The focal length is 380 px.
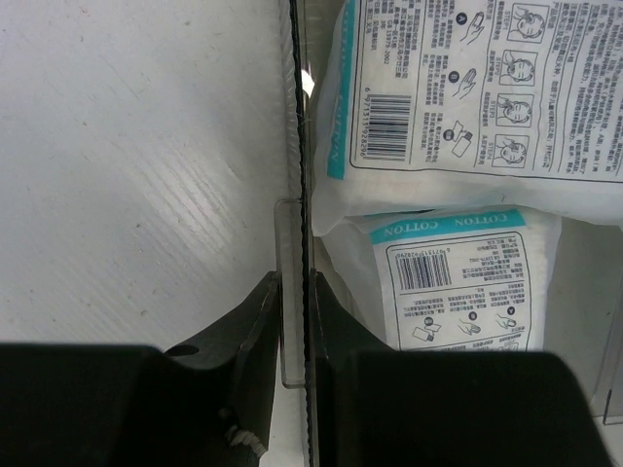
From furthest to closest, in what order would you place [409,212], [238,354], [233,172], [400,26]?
[233,172] > [409,212] > [400,26] > [238,354]

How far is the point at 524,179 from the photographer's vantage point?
123mm

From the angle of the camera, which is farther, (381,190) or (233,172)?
(233,172)

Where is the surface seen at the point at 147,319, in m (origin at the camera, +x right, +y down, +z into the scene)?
(-0.076, 0.037, 0.175)

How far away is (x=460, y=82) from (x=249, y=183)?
8.9 cm

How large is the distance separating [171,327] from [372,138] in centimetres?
12.6

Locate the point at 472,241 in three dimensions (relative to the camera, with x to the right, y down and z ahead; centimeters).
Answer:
(5.7, 0.1, 13.5)

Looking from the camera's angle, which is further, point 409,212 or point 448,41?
point 409,212

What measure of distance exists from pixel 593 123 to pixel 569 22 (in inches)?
1.21

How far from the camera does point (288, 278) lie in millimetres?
174

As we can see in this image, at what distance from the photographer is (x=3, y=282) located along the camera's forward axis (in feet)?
0.54

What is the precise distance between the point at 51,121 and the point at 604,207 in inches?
8.02

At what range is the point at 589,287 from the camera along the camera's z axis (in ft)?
0.61

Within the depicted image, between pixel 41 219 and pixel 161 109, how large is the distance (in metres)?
0.07

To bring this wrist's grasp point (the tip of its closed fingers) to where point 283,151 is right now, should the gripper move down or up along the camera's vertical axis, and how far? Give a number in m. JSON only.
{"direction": "up", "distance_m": 0.053}

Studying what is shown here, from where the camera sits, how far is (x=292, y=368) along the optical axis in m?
0.19

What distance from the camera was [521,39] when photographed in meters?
0.11

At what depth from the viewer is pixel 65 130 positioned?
148mm

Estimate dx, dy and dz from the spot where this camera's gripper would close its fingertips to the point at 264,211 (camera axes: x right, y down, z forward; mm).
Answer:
(-14, -29, 16)

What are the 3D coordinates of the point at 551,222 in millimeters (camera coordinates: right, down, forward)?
(88, -6, 139)

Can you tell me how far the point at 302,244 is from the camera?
0.17 m

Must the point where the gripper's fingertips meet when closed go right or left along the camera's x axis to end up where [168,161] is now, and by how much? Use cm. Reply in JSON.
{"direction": "left", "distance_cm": 5.2}

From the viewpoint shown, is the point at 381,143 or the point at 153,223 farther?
the point at 153,223

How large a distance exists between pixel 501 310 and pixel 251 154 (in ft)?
0.38

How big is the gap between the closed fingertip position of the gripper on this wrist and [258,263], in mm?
29

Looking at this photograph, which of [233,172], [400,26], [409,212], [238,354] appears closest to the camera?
[238,354]

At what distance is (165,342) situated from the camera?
0.18m
